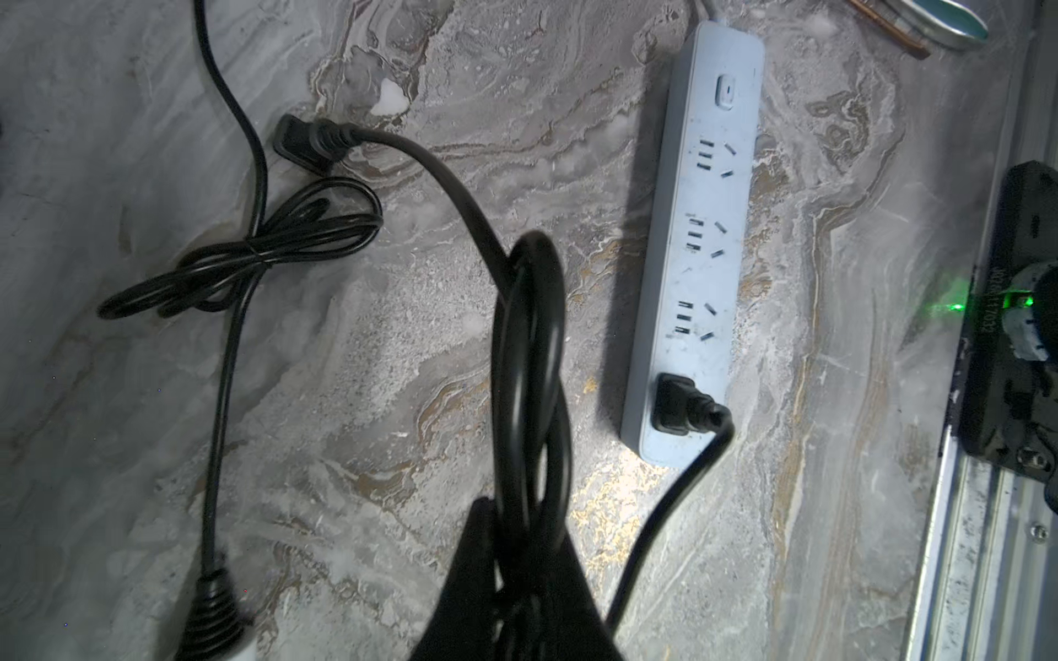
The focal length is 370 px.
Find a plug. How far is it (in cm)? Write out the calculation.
Location: (685, 409)
Opposite edges: (654, 401), (724, 413)
Size in the image = √((724 − 654)² + (413 − 401)²) = 71 px
Physical size ≈ 3.1 cm
Depth = focal length × physical size ÷ size in the image = 370 × 3.1 ÷ 71 = 16.2 cm
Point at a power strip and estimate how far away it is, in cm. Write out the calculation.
Location: (689, 294)
Opposite edges: (665, 465), (728, 28)
Size in the image = √((728 − 665)² + (465 − 28)²) = 442 px
Physical size ≈ 22.0 cm
Depth = focal length × physical size ÷ size in the image = 370 × 22.0 ÷ 442 = 18.4 cm
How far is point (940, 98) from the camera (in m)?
0.247
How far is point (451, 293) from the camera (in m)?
0.199
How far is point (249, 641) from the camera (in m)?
0.165
